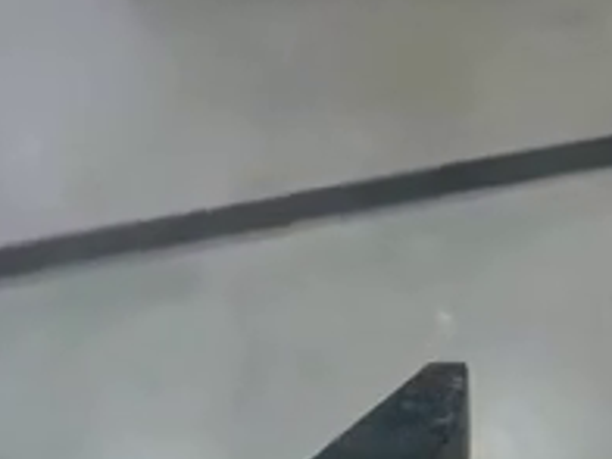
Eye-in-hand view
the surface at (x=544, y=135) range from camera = 1.76m
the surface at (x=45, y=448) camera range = 1.62m
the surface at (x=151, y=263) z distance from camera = 1.82m
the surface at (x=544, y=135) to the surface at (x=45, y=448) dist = 0.94m
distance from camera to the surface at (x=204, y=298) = 1.73m
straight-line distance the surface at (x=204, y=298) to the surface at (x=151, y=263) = 0.14m
